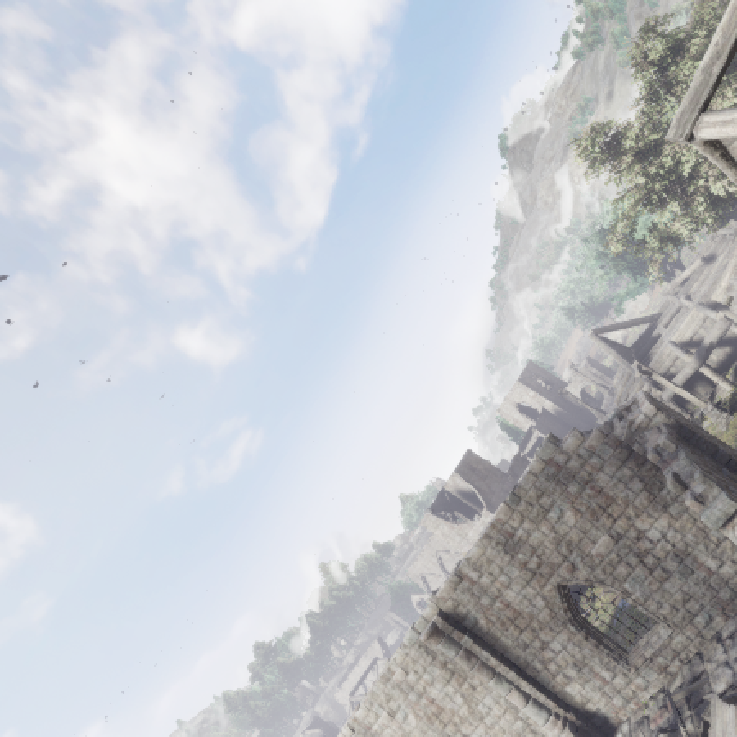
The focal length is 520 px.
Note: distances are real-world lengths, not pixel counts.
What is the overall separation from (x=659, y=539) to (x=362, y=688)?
2636 inches

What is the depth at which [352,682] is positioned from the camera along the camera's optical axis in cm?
7005

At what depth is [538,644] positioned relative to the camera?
53.7ft

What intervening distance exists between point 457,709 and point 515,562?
6259mm

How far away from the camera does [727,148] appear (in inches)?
356

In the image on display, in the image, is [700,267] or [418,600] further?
[418,600]

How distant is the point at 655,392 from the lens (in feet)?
79.1

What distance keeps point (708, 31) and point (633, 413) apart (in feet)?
49.6

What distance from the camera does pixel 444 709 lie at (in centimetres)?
1823

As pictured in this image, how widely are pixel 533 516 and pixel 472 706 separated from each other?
24.9 feet

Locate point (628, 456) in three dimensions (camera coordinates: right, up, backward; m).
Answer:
(7.49, -2.51, -14.21)

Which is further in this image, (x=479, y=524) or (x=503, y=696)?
(x=479, y=524)

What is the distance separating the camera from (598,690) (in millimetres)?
15837

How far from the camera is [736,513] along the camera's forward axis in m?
10.7

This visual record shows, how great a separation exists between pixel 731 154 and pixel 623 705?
16.0 metres

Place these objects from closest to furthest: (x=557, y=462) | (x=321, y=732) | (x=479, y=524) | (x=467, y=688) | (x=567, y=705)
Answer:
1. (x=557, y=462)
2. (x=567, y=705)
3. (x=467, y=688)
4. (x=479, y=524)
5. (x=321, y=732)

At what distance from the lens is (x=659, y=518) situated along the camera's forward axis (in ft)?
46.3

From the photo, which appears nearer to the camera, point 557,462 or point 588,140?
point 557,462

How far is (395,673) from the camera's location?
18725 mm

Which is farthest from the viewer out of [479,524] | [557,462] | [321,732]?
[321,732]

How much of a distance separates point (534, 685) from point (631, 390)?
1797 cm

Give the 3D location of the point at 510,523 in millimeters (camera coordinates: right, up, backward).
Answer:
(4538, -4841, -15960)

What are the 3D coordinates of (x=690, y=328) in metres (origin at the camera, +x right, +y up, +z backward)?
(16.41, 2.02, -24.82)
